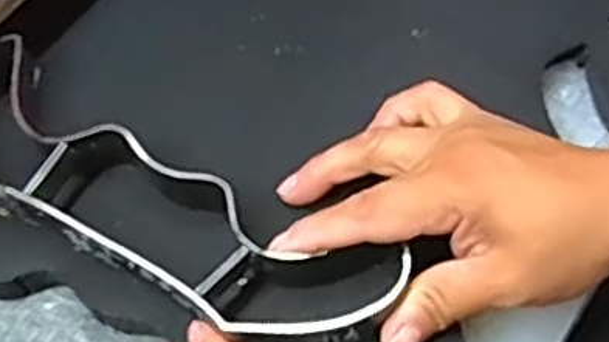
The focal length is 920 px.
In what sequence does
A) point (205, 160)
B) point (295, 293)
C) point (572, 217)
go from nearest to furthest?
point (572, 217)
point (295, 293)
point (205, 160)

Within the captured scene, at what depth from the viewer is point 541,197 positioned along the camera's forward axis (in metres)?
0.35

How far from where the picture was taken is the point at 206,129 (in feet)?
1.47

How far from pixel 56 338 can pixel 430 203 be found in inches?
7.33

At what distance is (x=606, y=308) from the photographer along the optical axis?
1.482 feet

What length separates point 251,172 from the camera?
430 mm

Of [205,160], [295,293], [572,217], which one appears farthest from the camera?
[205,160]

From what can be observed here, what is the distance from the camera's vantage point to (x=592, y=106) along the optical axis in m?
0.45

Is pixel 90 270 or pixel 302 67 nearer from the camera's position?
pixel 90 270

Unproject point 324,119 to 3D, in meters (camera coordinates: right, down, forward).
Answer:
(0.010, -0.025, 0.443)

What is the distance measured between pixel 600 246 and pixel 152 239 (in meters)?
0.20

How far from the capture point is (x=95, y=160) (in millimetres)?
438

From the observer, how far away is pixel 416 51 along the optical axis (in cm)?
45.5

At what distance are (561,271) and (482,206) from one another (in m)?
0.04

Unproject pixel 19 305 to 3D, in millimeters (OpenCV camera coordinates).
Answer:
(-133, 63, 435)

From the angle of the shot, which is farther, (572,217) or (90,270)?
(90,270)

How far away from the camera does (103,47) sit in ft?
1.55

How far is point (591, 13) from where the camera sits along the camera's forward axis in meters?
0.46

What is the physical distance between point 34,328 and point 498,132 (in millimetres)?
227

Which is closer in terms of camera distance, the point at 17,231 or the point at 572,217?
the point at 572,217

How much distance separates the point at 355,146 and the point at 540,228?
93mm

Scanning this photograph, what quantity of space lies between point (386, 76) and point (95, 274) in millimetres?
166

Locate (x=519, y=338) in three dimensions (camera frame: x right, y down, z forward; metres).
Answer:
(0.095, 0.074, 0.407)
